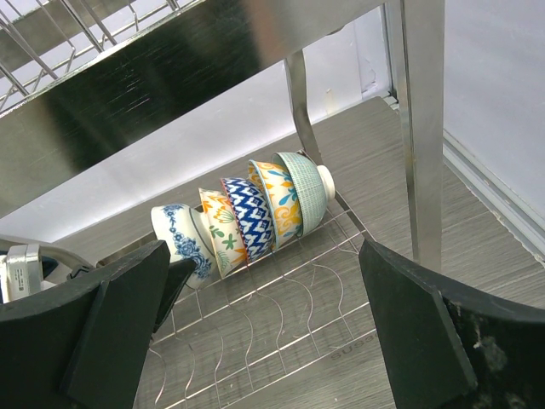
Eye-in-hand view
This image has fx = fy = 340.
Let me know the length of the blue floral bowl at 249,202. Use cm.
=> 9.4 cm
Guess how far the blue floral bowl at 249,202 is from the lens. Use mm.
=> 382 mm
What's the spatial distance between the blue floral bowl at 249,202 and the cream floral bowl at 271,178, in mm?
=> 37 mm
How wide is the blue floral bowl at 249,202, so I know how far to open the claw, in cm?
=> 3.9 cm
